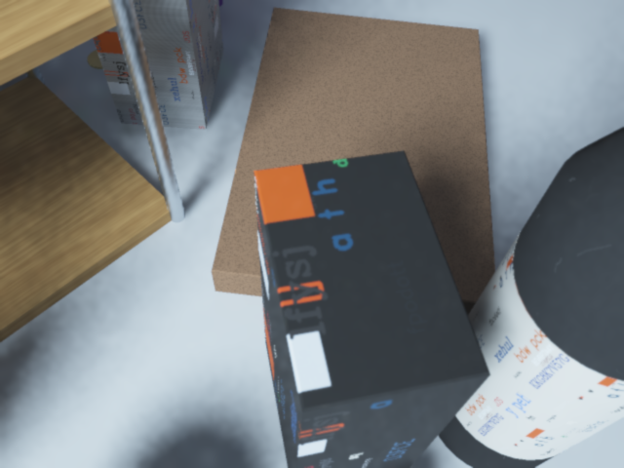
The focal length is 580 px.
[request] Let me know the depth of the spot at (487, 301).
[reply] 9.5 inches.
[request] How far does the camera sit from the spot at (238, 247)?
[reply] 14.0 inches.
[request] When you look at this photo, can you tell me which of the two, the spot at (207, 119) or the box @ (360, 314), is positioned farther away from the camera that took it?
[reply] The spot at (207, 119).
[request] Checking: how far is the spot at (272, 240) from my camera right now?
[reply] 7.9 inches.
[request] Let me know the depth of the spot at (202, 454).
[reply] 12.4 inches.
[request] the depth at the spot at (178, 333)?
[reply] 13.9 inches.
[request] Guess how far the spot at (477, 290) is from the lens.
[reply] 13.7 inches.
[request] What is the distance between the spot at (178, 333) and the box @ (360, 314), measured point to point?
[reply] 7.7 inches.
